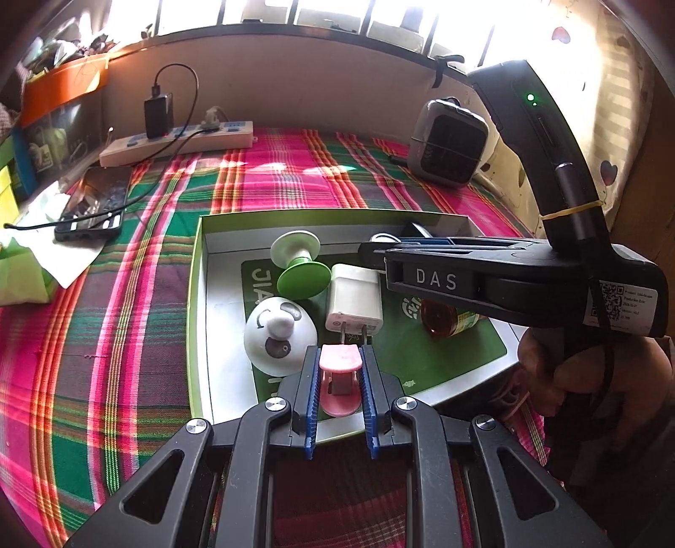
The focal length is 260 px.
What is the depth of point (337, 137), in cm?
42.4
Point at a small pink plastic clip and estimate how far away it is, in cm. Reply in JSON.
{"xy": [341, 362], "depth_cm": 10.7}
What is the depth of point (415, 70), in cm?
37.4
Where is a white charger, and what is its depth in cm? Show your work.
Pixel: (355, 297)
Edges: (328, 296), (381, 302)
Size in pixels = √((381 - 328)² + (302 - 296)²) = 53 px
Physical size ≈ 3.2 cm
Distance from the camera = focal length × physical size / size in pixels = 260 × 3.2 / 53 = 15.7 cm
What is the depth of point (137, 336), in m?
0.12
